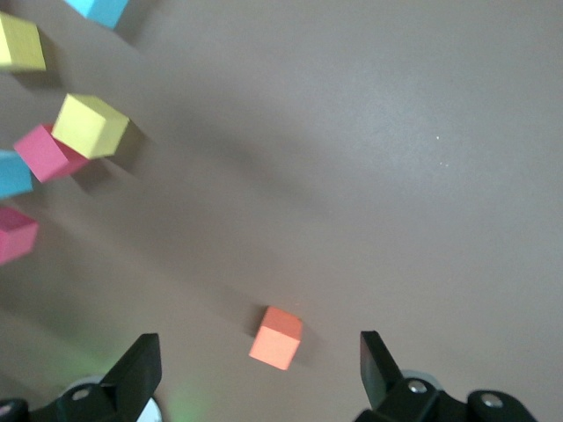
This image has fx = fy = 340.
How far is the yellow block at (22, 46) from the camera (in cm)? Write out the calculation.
Actual size ~ 6.6 cm
Opposite edges: (22, 19), (22, 70)
Apparent size = 70 - 19 = 51 px
Distance = focal length * actual size / apparent size = 340 * 6.6 / 51 = 44.0 cm
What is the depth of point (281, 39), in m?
0.45
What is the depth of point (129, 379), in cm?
11.8
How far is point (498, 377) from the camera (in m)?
0.55
